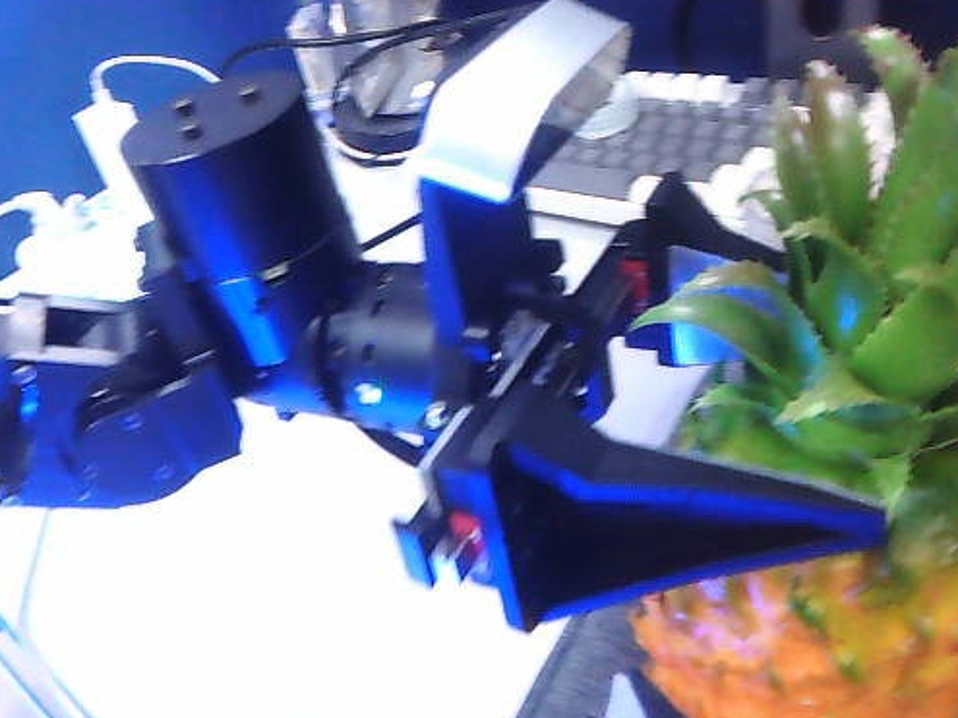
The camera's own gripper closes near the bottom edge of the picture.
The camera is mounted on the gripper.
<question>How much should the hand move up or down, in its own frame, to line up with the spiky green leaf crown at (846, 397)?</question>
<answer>down 1.4 in</answer>
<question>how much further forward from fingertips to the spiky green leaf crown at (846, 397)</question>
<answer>4.2 in</answer>
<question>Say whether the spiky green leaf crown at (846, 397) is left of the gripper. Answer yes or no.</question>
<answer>no</answer>
